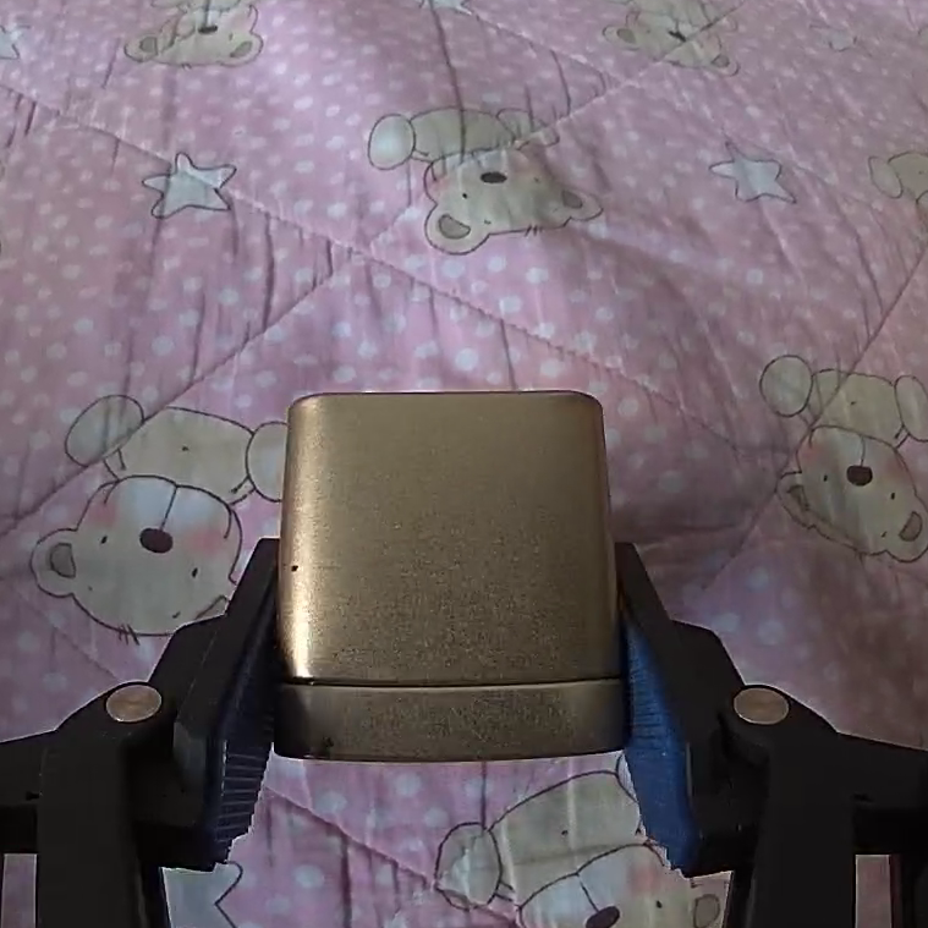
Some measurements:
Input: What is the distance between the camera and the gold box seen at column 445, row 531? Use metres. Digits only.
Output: 0.102
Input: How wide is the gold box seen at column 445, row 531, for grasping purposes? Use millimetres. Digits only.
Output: 47
